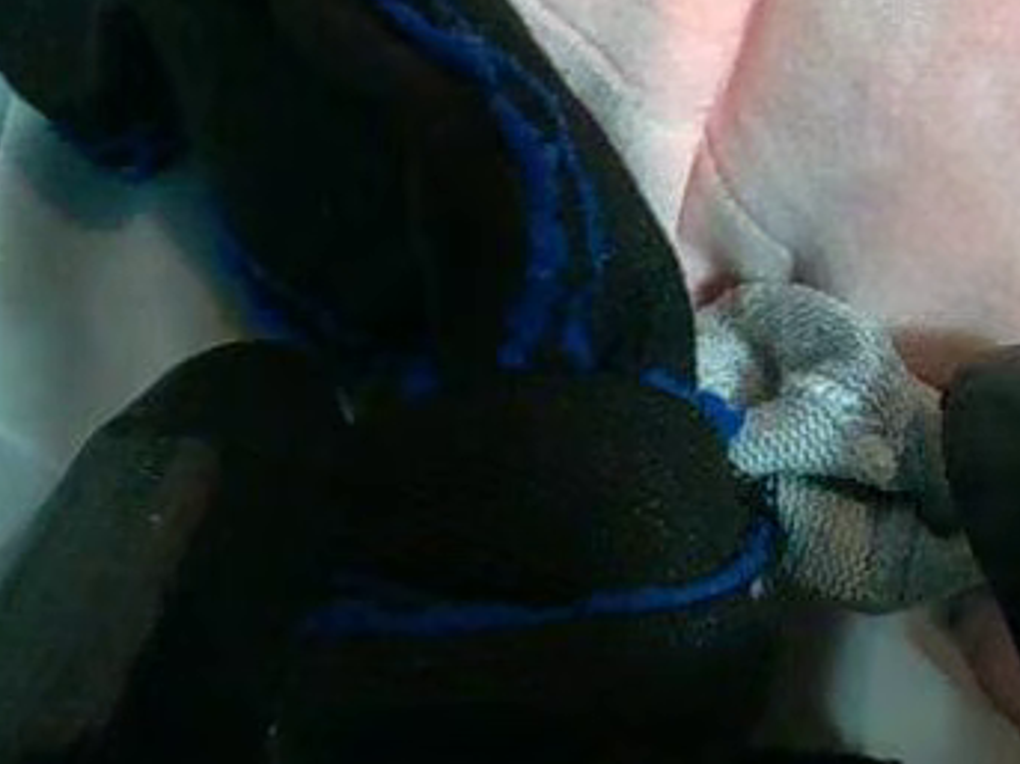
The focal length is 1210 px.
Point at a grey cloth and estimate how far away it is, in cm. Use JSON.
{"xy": [837, 432], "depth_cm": 10.2}
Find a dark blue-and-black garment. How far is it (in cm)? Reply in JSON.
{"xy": [361, 670], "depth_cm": 9.2}
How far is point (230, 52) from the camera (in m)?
0.102
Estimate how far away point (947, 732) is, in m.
0.110
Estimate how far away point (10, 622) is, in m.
0.064
